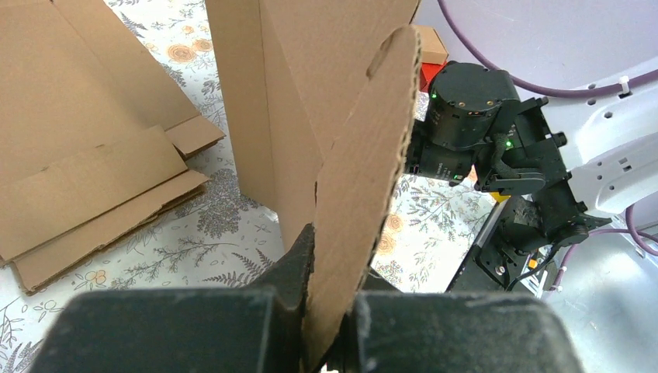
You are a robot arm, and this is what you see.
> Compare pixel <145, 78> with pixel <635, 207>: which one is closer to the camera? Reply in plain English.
Pixel <145, 78> is nearer.
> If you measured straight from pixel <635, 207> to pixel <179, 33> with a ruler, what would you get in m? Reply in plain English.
It's about 0.898 m.
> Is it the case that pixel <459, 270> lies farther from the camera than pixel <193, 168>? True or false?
True.
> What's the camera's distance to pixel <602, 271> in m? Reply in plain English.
Its depth is about 0.608 m.
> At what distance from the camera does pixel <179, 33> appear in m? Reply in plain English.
Roughly 0.518 m from the viewpoint.
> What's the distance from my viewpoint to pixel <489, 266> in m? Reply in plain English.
0.504 m, roughly.
